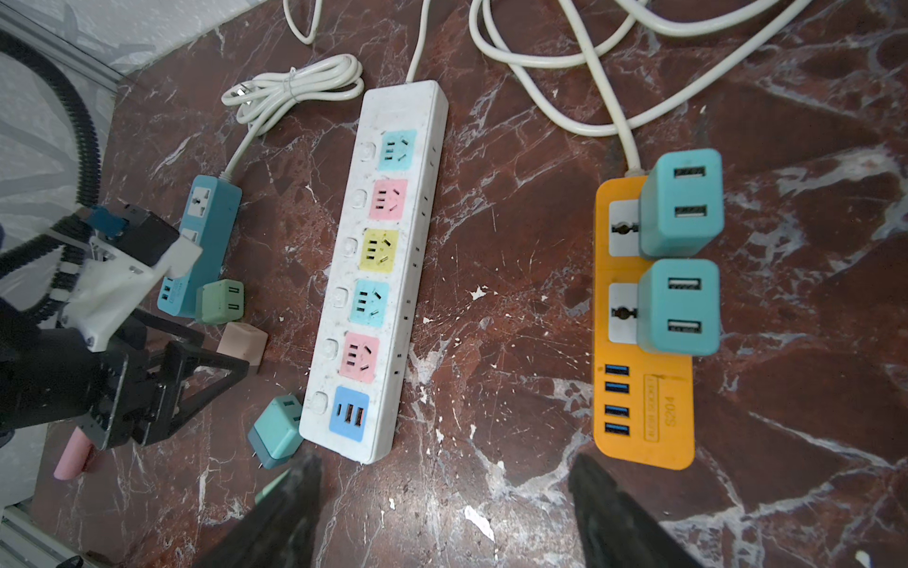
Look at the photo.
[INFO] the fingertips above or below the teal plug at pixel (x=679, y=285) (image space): below
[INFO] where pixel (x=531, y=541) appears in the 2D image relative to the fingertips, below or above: below
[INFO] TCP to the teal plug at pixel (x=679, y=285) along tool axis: 6.9 cm
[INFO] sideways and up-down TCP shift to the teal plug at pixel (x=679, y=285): right: 11.1 cm, up: 2.1 cm
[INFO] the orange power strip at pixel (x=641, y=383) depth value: 18.4 cm
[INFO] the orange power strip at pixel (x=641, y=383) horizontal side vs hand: right
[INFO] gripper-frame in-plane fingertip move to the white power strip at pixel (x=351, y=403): left: 7.0 cm, down: 10.8 cm
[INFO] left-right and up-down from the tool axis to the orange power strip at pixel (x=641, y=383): right: 11.7 cm, down: 4.2 cm
